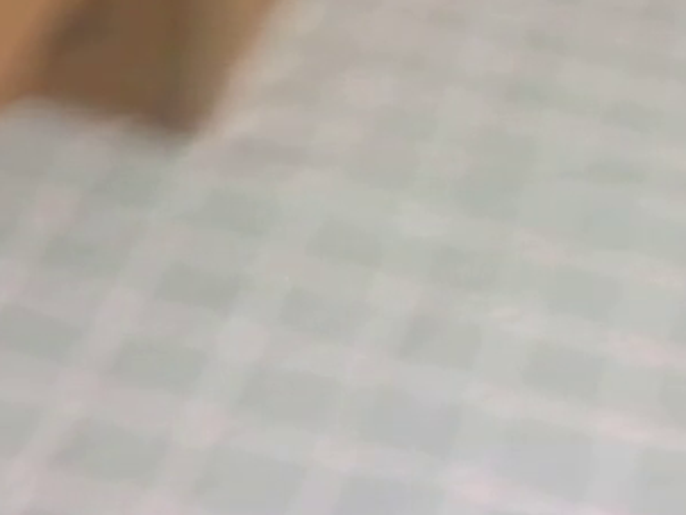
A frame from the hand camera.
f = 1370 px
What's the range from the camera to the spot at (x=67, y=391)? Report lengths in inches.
19.0 inches
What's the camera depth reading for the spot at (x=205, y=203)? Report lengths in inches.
21.8 inches
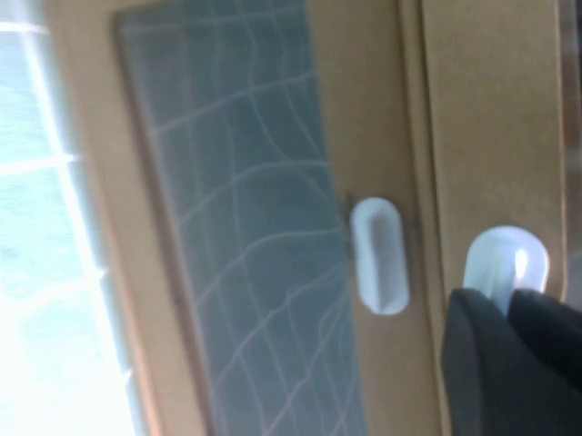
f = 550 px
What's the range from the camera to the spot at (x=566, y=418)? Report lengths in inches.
1.8 inches
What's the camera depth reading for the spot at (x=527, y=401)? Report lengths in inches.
1.8 inches
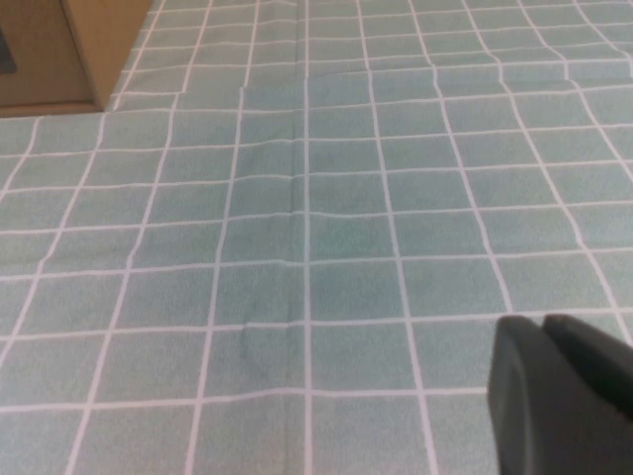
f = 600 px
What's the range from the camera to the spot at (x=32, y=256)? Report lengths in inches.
13.1 inches
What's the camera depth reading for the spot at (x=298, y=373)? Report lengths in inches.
10.4 inches
